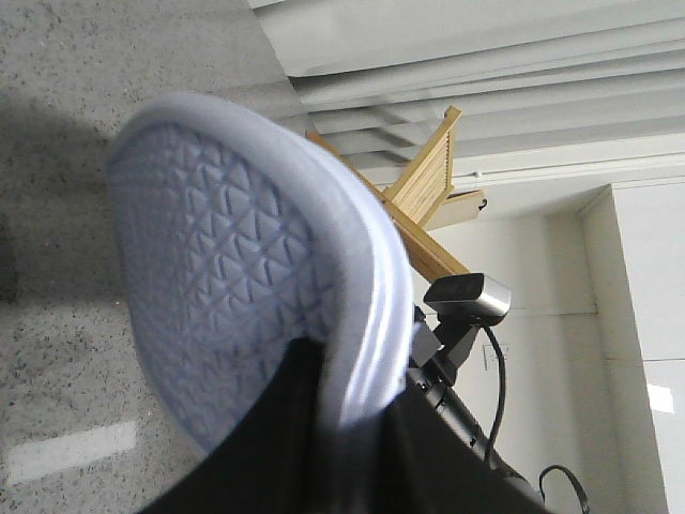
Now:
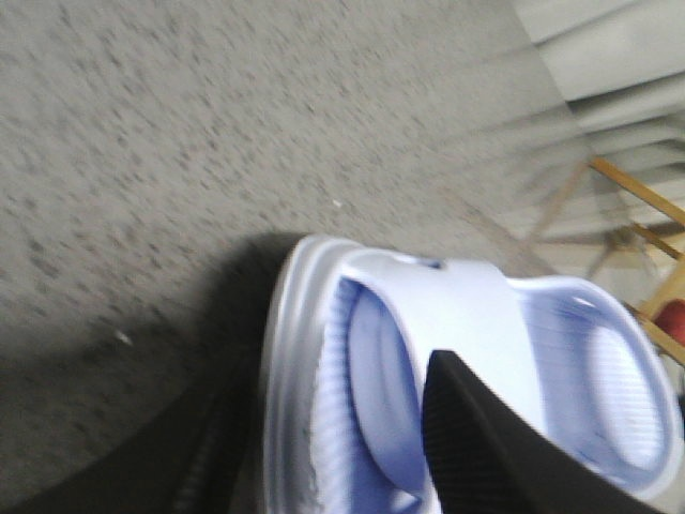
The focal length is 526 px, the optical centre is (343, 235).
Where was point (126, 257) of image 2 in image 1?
out of view
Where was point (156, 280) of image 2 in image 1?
out of view
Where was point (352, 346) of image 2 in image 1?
out of view
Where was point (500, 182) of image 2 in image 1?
hidden
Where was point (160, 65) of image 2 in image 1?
out of view
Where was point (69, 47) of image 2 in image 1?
out of view
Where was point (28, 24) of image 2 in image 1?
out of view
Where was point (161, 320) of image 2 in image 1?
out of view
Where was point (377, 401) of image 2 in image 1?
out of view
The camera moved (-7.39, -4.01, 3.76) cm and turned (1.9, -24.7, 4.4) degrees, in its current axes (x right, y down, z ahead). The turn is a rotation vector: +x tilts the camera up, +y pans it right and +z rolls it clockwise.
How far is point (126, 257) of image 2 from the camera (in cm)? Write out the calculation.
Same point in image 1: out of view, so can't triangulate
Depth ≈ 13.6 cm
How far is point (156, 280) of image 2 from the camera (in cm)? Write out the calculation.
Same point in image 1: out of view, so can't triangulate
Depth ≈ 14.2 cm
